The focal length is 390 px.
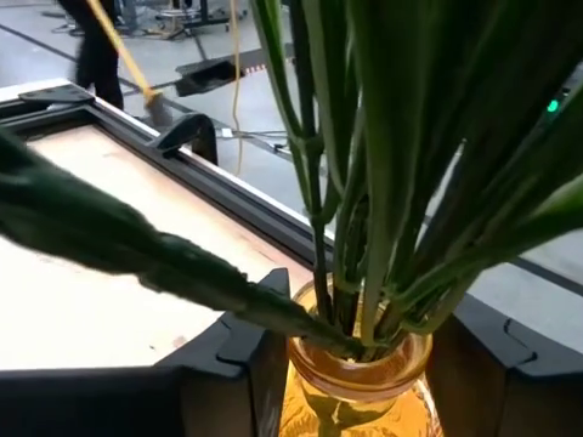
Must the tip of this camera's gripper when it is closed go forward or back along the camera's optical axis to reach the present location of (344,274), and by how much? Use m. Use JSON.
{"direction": "back", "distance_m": 0.033}

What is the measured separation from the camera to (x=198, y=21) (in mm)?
3950

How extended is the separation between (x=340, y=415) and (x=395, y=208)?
0.058 metres

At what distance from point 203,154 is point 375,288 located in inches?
14.54

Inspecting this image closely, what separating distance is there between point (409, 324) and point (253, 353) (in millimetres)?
30

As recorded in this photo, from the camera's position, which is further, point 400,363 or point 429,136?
point 400,363

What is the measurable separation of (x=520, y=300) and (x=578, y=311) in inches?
7.88

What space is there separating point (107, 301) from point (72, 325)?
0.94 inches

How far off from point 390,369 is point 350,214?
0.119 feet

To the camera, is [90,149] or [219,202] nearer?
[219,202]

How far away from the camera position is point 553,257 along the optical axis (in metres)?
1.555

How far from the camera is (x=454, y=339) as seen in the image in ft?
0.236

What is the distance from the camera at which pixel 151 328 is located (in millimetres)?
243

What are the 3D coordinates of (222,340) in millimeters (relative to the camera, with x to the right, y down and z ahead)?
(-11, 20, 66)

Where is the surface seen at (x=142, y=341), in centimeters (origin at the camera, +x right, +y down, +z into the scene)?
(-8.7, 7.3, 23.5)

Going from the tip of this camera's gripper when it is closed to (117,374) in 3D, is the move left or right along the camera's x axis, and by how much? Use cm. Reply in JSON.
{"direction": "left", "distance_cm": 3.3}

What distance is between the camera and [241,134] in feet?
8.000

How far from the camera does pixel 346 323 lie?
0.081 meters

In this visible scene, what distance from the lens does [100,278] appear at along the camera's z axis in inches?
10.86

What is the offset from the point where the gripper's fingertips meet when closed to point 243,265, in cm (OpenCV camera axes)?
(-5.2, 1.5, 18.1)

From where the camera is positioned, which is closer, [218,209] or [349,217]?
[349,217]

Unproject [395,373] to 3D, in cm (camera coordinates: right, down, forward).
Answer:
(2.2, 3.2, 8.0)

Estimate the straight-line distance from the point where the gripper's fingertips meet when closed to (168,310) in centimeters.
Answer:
17.9

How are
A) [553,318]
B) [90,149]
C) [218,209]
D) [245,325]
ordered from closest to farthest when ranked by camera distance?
1. [245,325]
2. [218,209]
3. [90,149]
4. [553,318]

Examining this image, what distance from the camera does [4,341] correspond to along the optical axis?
0.234 meters

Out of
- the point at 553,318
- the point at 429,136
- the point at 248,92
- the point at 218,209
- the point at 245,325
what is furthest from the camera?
the point at 248,92

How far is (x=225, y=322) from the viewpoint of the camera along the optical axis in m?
0.073
